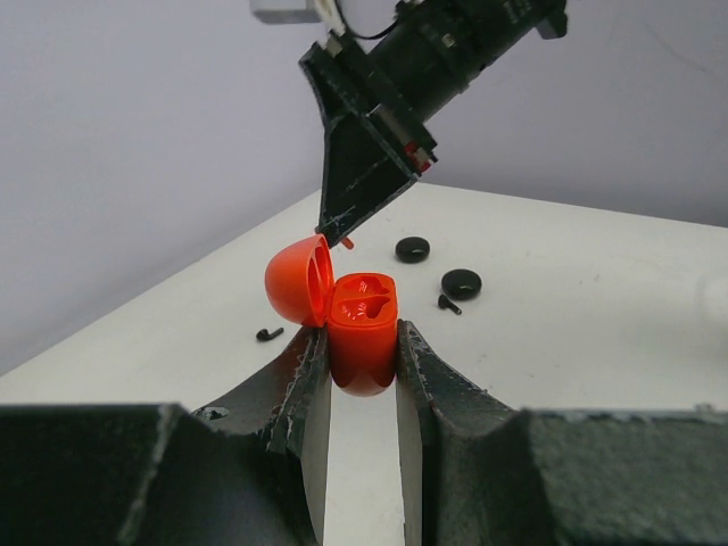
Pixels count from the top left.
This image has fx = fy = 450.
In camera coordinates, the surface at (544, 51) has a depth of 26.9 inches.
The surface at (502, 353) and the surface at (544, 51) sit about 19.7 inches from each other.
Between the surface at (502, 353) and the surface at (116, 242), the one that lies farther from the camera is the surface at (116, 242).
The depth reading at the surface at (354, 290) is 5.6 inches.
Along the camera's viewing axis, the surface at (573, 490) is 1.2 inches out.
